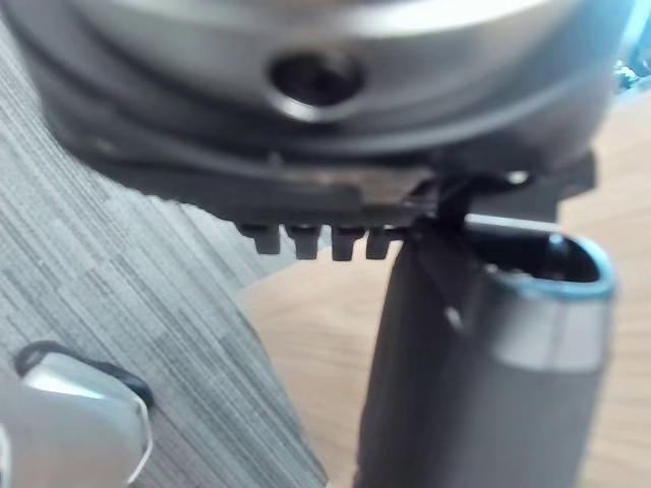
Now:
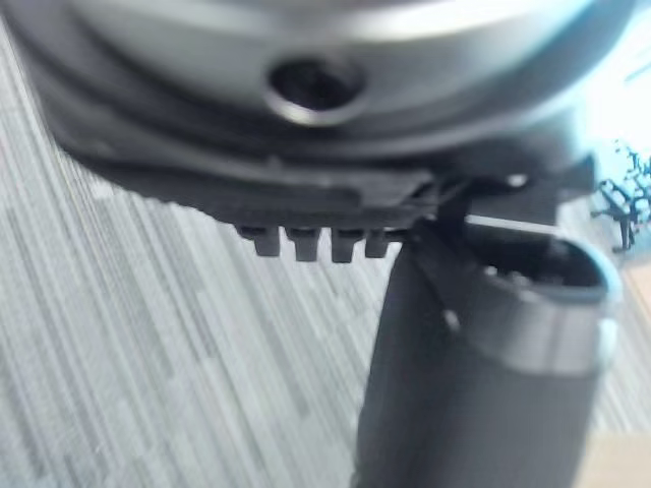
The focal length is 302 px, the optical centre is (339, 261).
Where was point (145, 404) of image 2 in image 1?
[65, 239]
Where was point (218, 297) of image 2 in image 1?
hidden
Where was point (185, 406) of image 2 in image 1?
[117, 242]
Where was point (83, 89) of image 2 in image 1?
on the gripper
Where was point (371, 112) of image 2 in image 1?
moved
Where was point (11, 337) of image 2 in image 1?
out of view
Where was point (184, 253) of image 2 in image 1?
hidden
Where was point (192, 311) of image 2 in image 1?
hidden
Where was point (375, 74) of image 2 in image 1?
moved
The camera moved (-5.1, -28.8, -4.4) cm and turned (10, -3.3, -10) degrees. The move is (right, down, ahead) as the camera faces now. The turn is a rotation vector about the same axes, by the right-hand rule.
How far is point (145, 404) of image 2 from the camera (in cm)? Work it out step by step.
In image 1: (65, 239)
Lens distortion: small
Corrected for the turn = (65, 239) rotated by (-10, 3.3, 10) degrees = (101, 248)
Shift in y = 248 - 404 = -156 px
Pixels from centre = 248 - 261 = -13 px
Depth = (focal length * move down - pixels from centre * move ahead) / shift = (302 * (-28.8) - (-13) * (-4.4)) / (-156) = (-8697.6 - 57.2) / (-156) = -8754.8 / (-156) = 56.1 cm
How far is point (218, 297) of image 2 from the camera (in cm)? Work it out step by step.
In image 1: hidden, so can't triangulate
Depth ~ 67.5 cm
